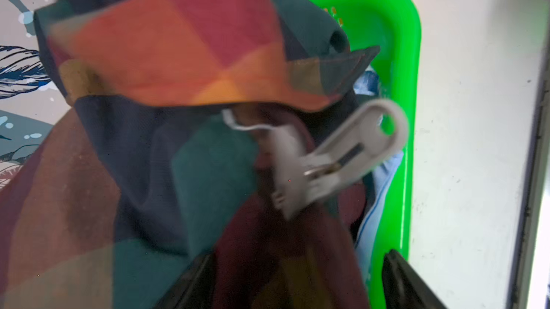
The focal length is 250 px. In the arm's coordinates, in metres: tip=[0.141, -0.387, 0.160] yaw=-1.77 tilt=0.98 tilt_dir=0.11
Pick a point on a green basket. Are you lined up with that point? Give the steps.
Green basket: at (373, 10)
Going straight down, the gripper lands at: (364, 253)
Error right in the image ≈ 0.044 m
Error up in the image ≈ 0.164 m
Image right, in the arm's axes = (cos(yaw), sin(yaw)) = (cos(-1.77), sin(-1.77)) = (-0.198, -0.980)
Image up, in the arm's axes = (-sin(yaw), cos(yaw)) = (0.980, -0.198)
Move = error right · image right + error up · image up = 0.044 · (-0.198, -0.980) + 0.164 · (0.980, -0.198) = (0.152, -0.076) m
Goal = tip + move = (0.141, -0.387) + (0.152, -0.076) = (0.293, -0.463) m
Length of the move = √(0.152² + (-0.076)²) = 0.170 m
Lined up (within 0.02 m)? 0.170 ≥ 0.02, so no
